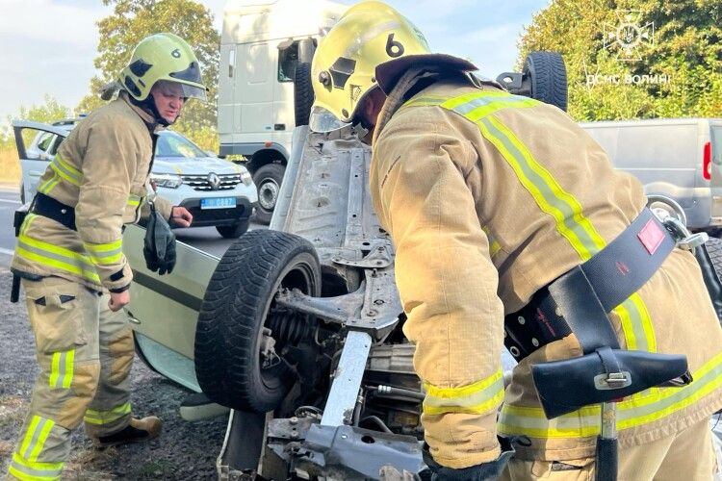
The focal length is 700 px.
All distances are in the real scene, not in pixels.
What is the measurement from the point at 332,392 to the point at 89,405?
1400 mm

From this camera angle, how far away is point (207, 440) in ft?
11.6

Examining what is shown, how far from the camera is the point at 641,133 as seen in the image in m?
9.37

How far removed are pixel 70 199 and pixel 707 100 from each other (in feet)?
53.6

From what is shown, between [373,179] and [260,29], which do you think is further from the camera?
[260,29]

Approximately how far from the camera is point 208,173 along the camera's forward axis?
913 cm

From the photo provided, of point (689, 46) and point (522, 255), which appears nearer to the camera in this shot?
point (522, 255)

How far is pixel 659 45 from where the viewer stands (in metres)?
18.4

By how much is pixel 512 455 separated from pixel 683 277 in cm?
57

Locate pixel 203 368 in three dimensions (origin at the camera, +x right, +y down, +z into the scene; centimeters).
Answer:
(-59, 48, 265)

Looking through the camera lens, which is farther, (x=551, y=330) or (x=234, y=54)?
(x=234, y=54)

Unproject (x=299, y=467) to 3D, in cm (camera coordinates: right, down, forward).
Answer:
(-18, 67, 208)

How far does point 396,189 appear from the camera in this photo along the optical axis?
4.65ft

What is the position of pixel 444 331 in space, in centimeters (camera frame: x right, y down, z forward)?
(15, 17, 130)

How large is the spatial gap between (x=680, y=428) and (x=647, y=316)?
0.26 meters

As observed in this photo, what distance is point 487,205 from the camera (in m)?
1.45

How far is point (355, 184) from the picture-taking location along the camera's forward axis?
407cm

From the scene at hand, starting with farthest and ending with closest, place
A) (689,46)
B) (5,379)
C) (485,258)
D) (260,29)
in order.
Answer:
(689,46) → (260,29) → (5,379) → (485,258)

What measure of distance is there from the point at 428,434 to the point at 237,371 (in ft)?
4.40

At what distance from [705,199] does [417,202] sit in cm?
848

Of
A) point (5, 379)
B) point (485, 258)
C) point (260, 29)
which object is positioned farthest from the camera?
point (260, 29)

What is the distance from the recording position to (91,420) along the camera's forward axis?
3.44 meters

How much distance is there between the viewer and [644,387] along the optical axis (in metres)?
1.38
